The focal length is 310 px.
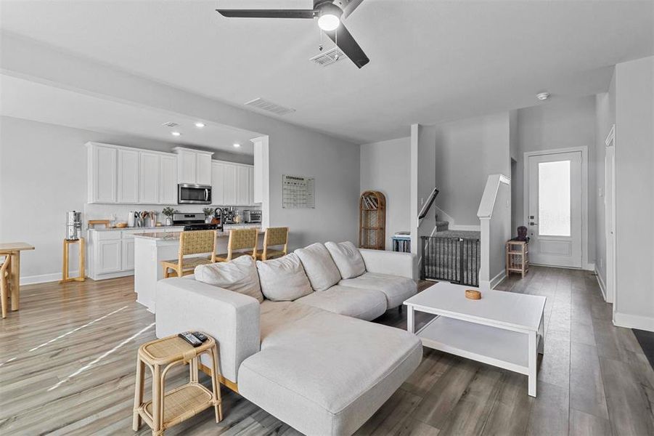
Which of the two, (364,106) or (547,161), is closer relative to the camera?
(364,106)

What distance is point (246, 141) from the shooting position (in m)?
6.30

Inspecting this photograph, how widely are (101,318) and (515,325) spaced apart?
155 inches

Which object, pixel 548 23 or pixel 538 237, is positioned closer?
pixel 548 23

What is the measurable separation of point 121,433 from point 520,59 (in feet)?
13.7

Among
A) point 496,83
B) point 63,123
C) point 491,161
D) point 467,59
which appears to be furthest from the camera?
point 491,161

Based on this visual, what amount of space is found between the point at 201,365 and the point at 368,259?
2264 mm

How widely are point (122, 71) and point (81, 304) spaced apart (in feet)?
9.45

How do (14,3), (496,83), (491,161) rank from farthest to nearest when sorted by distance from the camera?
(491,161) > (496,83) > (14,3)

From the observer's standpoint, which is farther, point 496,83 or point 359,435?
point 496,83

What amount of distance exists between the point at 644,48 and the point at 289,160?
13.9 feet

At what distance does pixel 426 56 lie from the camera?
290 centimetres

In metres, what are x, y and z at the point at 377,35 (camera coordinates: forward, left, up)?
(2.55, -0.42, 1.50)

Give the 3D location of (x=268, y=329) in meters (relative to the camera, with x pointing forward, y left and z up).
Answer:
(2.04, 0.38, -0.73)

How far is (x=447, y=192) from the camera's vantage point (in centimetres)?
687

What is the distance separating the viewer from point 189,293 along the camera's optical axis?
6.56 ft

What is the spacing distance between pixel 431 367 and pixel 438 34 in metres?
2.63

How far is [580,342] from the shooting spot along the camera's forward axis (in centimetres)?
272

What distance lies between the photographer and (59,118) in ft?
15.9

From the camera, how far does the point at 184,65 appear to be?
3.05 metres

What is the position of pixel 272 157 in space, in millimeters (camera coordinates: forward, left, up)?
(4828, 848, 944)

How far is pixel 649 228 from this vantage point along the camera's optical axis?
301 cm

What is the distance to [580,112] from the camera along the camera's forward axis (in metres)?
6.04
